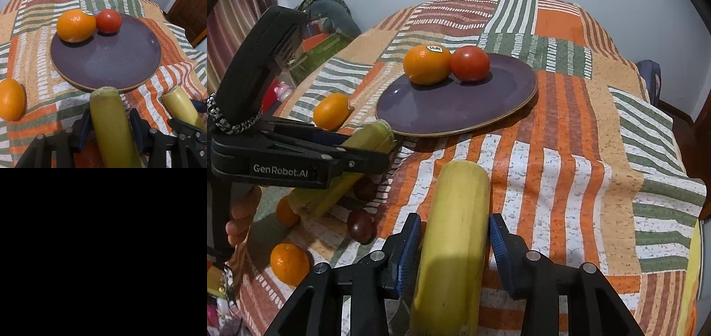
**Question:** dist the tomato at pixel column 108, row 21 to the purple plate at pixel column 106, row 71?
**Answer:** Around 8.9 cm, point to point.

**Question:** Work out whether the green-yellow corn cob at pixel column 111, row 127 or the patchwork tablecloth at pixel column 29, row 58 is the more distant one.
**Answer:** The farther one is the patchwork tablecloth.

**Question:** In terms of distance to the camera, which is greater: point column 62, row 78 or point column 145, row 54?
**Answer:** Point column 145, row 54 is more distant.

